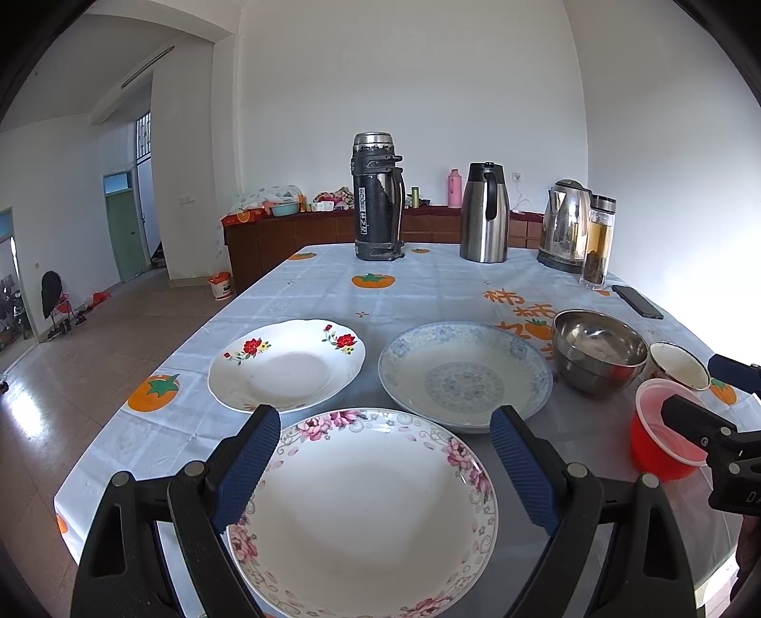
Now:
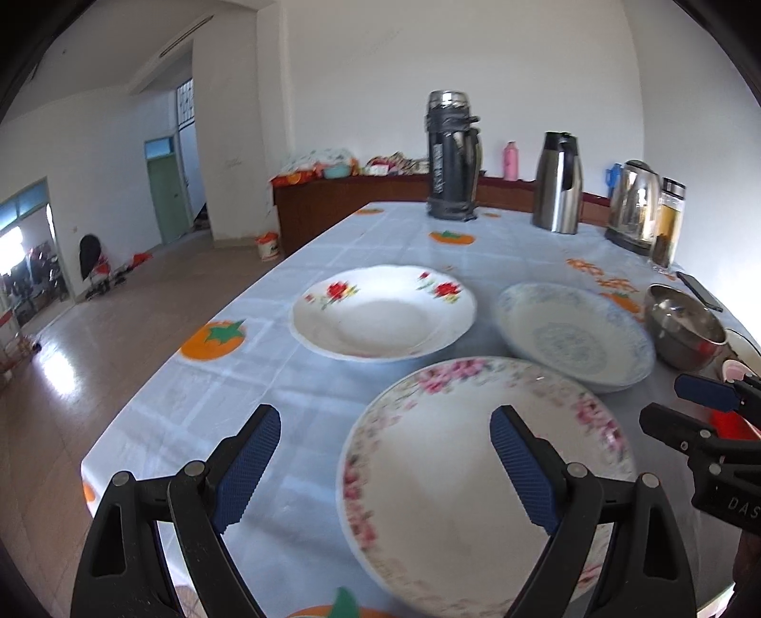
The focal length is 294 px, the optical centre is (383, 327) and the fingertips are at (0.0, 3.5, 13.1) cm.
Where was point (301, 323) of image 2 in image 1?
[216, 381]
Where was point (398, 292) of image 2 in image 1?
[305, 344]
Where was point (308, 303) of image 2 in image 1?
[226, 359]
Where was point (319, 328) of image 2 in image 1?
[233, 383]
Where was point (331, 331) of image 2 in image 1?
[243, 385]
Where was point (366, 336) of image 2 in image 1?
[271, 389]
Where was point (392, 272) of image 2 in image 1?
[301, 325]
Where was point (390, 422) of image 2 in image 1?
[273, 467]
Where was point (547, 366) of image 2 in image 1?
[416, 414]
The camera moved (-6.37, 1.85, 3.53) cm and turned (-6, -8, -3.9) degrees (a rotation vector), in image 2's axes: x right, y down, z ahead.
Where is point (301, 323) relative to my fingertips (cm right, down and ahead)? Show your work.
Match in image 1: (216, 381)
Lens distortion: too large to triangulate
Estimated depth ≈ 26.3 cm
Right of the camera ≈ -7.6 cm
Down from the camera ≈ -0.3 cm
Offset = (right, down, depth) - fingertips = (-7.6, -0.3, 26.3) - (0.0, 3.5, 13.1) = (-7.6, -3.8, 13.2) cm
Would closing now pinch that exact spot? no
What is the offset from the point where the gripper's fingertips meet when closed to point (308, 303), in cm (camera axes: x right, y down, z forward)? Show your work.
Match in image 1: (226, 359)
Lens distortion: too large to triangulate
Estimated depth ≈ 29.6 cm
Right of the camera ≈ -7.7 cm
Down from the camera ≈ -2.5 cm
Offset = (right, down, depth) - fingertips = (-7.7, -2.5, 29.6) - (0.0, 3.5, 13.1) = (-7.7, -6.0, 16.5) cm
Would closing now pinch that exact spot? no
